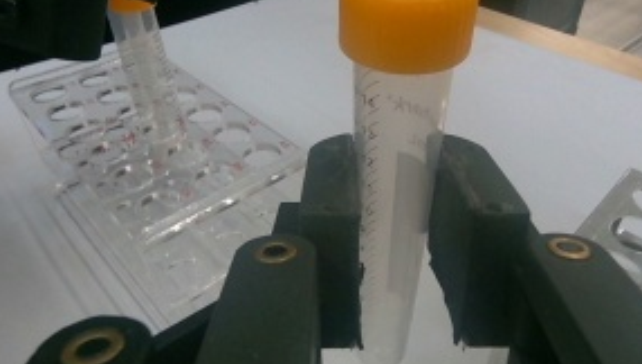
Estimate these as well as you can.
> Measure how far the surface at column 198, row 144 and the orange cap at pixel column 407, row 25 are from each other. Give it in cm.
17.2
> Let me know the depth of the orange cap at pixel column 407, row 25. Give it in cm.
6.2
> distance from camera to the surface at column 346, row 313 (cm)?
7.9
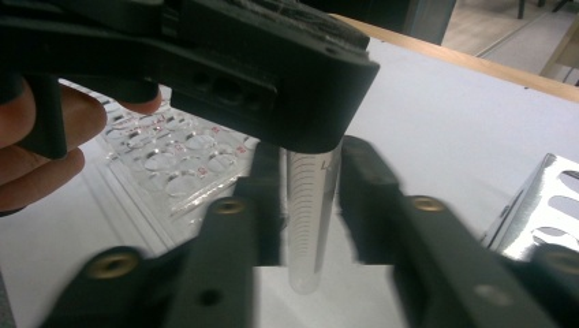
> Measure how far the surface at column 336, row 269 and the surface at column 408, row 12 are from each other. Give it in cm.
149.7
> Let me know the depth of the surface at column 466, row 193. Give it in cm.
23.1
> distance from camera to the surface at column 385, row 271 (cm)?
18.4
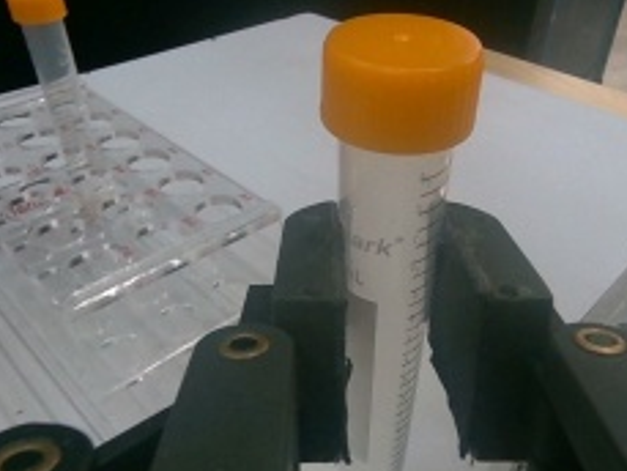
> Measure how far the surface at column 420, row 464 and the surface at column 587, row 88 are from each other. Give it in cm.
43.0
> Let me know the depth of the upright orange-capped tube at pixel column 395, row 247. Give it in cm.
8.3
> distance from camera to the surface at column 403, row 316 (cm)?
9.4
